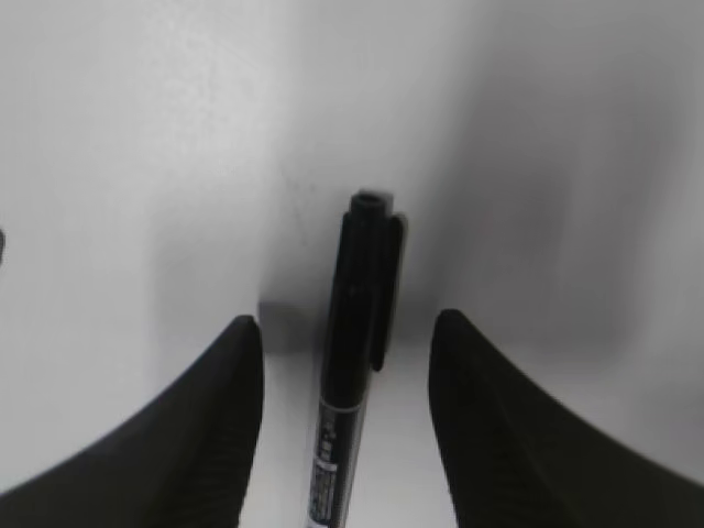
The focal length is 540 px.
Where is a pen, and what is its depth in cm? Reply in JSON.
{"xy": [360, 316], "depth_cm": 11.3}
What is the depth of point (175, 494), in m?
0.06
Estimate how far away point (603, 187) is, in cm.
11.1
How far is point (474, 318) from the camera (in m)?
0.12
